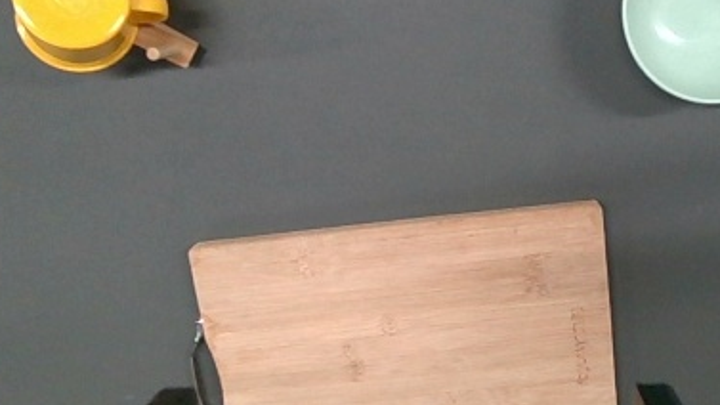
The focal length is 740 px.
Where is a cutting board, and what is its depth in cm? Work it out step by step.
Pixel: (419, 354)
Edge pixels: (219, 376), (609, 335)
Size in pixels = √((609 − 219)² + (376 − 335)²) = 392 px
True size ≈ 32.2 cm
Distance = focal length × true size ÷ size in pixels = 740 × 32.2 ÷ 392 = 60.8 cm
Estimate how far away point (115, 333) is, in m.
0.615
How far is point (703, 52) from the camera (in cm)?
55.7
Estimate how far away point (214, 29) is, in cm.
56.5
